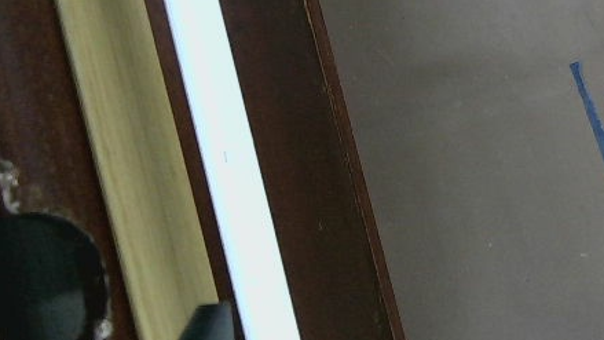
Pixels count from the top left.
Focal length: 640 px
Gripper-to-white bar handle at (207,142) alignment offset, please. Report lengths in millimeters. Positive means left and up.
[53, 45]
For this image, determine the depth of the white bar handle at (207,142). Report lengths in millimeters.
155
